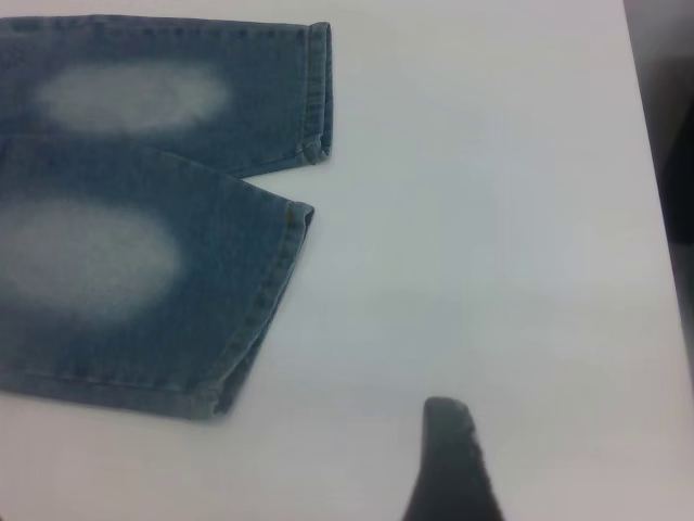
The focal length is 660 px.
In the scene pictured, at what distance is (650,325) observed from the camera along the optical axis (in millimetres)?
438

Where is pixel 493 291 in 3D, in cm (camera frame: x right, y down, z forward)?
(10.6, 1.7, 45.7)

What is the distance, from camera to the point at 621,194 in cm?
49.5

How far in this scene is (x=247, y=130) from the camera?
0.534m

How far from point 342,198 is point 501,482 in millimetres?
234

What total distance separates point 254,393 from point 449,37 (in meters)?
0.368

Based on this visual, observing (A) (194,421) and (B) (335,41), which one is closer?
(A) (194,421)

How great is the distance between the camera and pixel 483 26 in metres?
0.602

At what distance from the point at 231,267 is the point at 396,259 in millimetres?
119

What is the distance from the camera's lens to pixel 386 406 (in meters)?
0.417

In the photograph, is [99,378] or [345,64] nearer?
[99,378]

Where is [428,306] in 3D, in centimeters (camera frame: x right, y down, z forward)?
(6.0, 2.7, 45.3)

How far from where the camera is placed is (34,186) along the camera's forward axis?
1.721ft

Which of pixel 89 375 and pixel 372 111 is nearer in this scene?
pixel 89 375

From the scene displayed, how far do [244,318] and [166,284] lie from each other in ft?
0.214

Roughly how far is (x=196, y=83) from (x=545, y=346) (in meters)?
0.358

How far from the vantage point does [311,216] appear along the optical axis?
0.498 meters

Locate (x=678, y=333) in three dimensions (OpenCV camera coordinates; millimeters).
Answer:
(220, 44, 434)

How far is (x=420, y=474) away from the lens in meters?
0.390

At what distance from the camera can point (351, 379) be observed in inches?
16.83

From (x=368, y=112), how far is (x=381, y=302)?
0.182m
